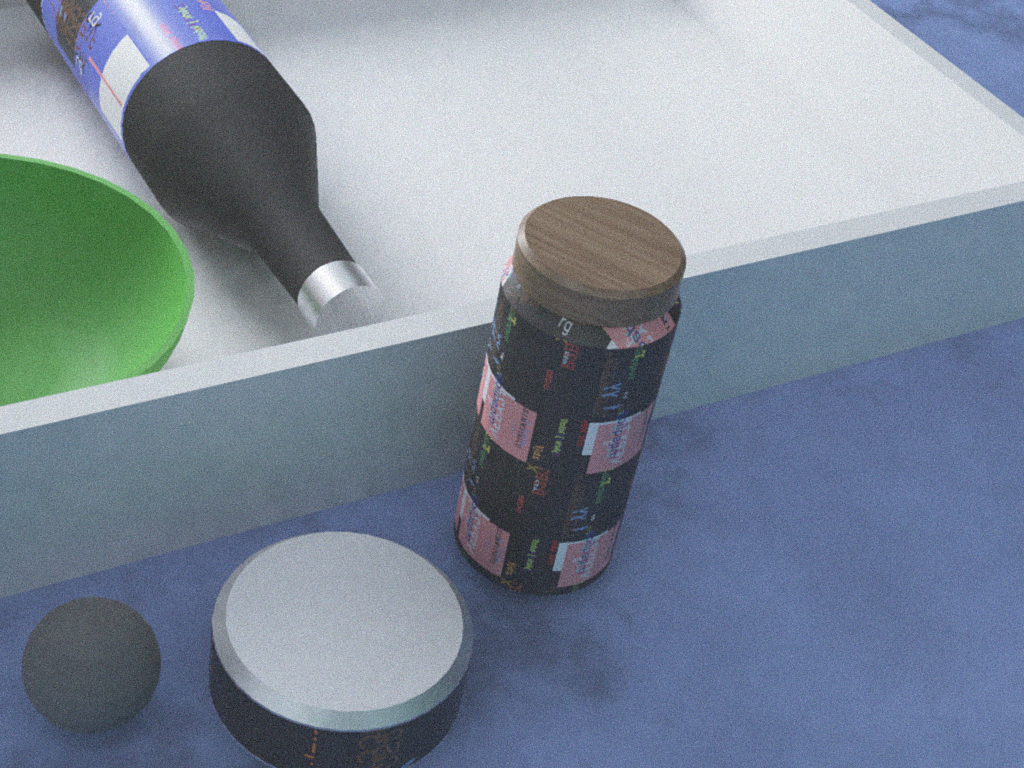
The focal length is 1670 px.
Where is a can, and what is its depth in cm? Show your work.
Pixel: (339, 653)
Endpoints: (210, 650), (471, 650)
Apparent size = 471 - 210 = 261 px
Actual size ≈ 8.3 cm
Distance from the camera = focal length * actual size / apparent size = 1670 * 8.3 / 261 = 53.1 cm
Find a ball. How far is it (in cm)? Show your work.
Pixel: (91, 665)
Endpoints: (22, 665), (160, 665)
Apparent size = 160 - 22 = 138 px
Actual size ≈ 4.2 cm
Distance from the camera = focal length * actual size / apparent size = 1670 * 4.2 / 138 = 50.8 cm
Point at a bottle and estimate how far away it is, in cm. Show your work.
Pixel: (215, 139)
Endpoints: (153, 194), (298, 98)
Apparent size = sqrt((298 - 153)^2 + (194 - 98)^2) = 174 px
Actual size ≈ 7.4 cm
Distance from the camera = focal length * actual size / apparent size = 1670 * 7.4 / 174 = 71.0 cm
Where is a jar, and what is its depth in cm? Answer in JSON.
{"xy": [567, 392], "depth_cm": 54.2}
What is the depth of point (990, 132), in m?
0.798
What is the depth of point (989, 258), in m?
0.751
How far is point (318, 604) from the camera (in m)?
0.544
